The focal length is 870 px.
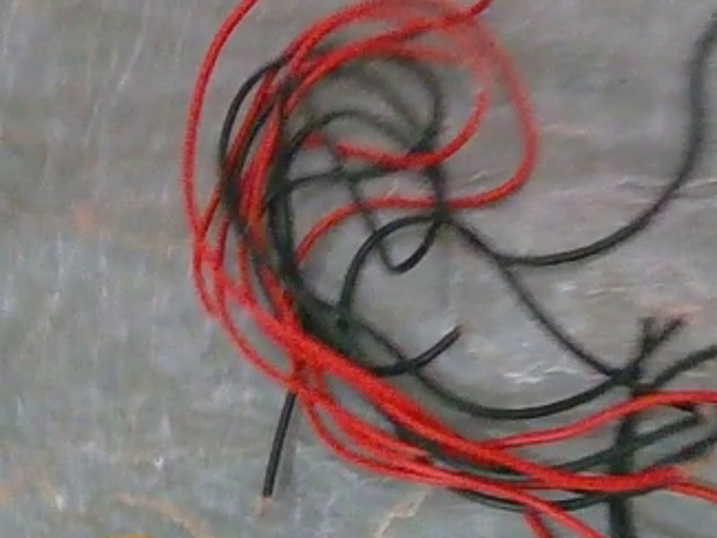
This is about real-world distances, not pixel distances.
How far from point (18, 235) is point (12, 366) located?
0.050m

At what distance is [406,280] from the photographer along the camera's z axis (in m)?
0.284

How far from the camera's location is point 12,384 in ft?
1.073

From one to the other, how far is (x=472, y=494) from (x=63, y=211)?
189 mm

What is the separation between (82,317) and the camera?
12.73 inches

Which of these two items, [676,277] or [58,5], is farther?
[58,5]

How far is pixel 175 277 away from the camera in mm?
314

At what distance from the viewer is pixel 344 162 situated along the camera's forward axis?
30.1 centimetres

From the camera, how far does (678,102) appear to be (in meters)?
0.267

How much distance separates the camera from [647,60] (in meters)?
0.273

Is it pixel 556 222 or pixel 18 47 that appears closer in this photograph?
pixel 556 222

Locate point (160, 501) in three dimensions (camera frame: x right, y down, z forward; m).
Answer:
(-0.065, 0.077, 0.296)

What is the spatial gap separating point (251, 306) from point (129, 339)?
0.181 ft

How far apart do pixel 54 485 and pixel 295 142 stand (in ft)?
0.478

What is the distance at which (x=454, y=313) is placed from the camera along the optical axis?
276 millimetres

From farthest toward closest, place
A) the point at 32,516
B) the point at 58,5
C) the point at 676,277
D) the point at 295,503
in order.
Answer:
the point at 58,5
the point at 32,516
the point at 295,503
the point at 676,277

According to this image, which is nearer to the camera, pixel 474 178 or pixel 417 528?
pixel 417 528

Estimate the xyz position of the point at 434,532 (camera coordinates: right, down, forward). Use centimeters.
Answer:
(2.3, 8.0, 26.2)

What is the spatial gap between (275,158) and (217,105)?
1.53 inches

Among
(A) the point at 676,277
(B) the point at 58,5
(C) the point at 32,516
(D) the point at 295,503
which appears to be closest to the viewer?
(A) the point at 676,277

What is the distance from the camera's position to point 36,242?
0.338 metres

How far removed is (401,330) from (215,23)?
0.471 feet

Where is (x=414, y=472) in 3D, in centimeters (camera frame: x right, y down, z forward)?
(1.7, 6.0, 25.6)
